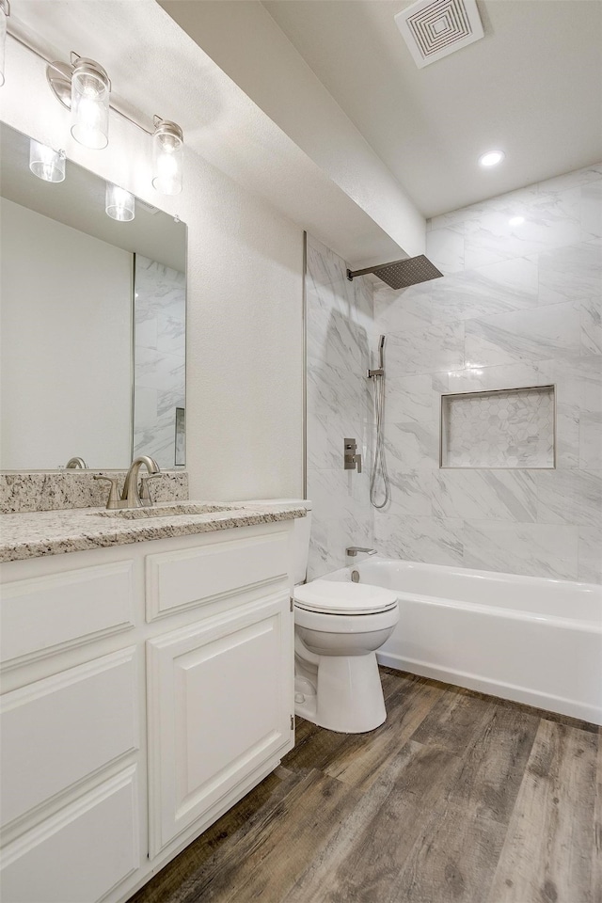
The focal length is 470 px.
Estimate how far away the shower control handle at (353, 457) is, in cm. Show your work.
Edges: (352, 438), (352, 470)
True size ≈ 19.6 cm
Size in pixels = 470 - 438 = 32 px
Depth = focal length · true size / size in pixels = 470 · 19.6 / 32 = 287.9 cm
